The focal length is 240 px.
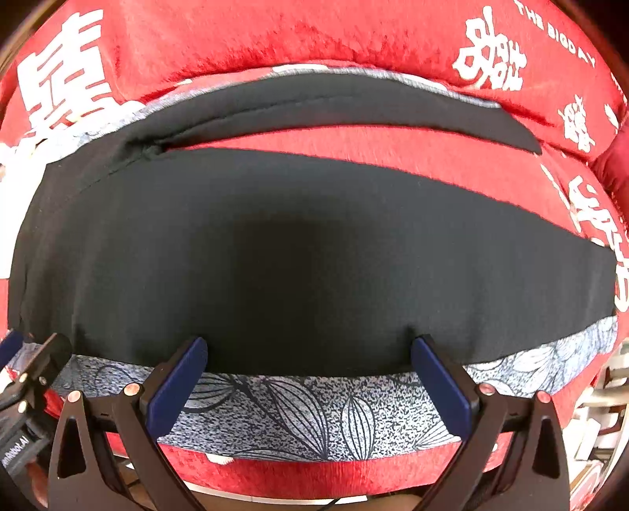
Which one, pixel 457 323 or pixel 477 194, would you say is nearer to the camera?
pixel 457 323

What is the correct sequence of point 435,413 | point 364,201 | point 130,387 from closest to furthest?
point 130,387 → point 435,413 → point 364,201

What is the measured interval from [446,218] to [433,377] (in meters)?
0.105

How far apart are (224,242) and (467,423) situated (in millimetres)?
141

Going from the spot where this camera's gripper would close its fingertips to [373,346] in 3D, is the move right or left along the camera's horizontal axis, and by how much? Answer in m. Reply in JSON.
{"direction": "right", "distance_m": 0.031}

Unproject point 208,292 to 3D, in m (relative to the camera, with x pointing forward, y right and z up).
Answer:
(0.121, -0.054, -0.013)

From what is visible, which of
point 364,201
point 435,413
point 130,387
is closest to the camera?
point 130,387

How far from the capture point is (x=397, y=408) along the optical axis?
0.104 m

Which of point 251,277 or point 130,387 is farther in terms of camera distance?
point 251,277

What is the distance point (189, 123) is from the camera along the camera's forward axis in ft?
0.508

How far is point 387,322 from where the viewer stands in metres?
0.118

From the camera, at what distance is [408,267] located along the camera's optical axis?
128 mm

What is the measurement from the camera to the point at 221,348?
0.367ft

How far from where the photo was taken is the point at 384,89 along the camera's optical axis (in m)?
0.176

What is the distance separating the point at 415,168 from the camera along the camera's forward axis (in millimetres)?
165

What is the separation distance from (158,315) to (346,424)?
0.381 feet

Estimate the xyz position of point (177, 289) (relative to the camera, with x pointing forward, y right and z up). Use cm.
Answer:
(12.0, -7.3, -1.2)

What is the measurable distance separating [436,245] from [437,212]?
2.6cm

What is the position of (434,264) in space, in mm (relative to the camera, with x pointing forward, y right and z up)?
(129, 73, 2)

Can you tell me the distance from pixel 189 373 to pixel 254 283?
56 mm

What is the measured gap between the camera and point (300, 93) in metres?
0.164

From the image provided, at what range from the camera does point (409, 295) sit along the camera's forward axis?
0.123m

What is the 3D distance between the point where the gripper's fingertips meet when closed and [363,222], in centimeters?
7.1

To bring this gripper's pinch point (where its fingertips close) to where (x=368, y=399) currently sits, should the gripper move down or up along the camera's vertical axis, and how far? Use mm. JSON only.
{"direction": "down", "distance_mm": 29}

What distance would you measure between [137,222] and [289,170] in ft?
0.364

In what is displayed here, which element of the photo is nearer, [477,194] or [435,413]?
[435,413]

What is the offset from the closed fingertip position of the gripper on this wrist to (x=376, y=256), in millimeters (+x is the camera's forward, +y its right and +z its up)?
(1, 36, 43)
